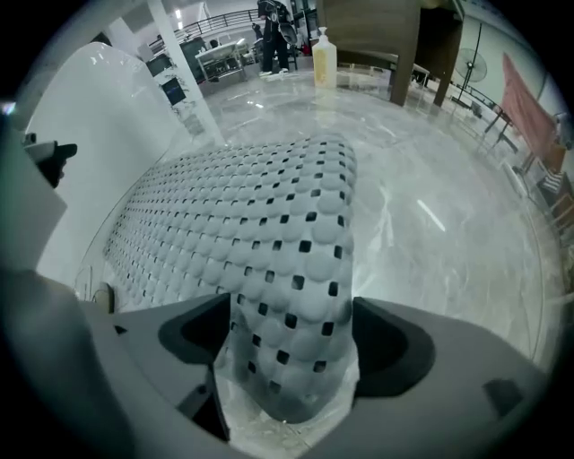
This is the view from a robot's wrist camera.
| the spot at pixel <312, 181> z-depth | 5.9 inches |
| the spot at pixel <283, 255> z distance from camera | 4.8 inches |
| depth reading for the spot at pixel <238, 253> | 5.4 inches |
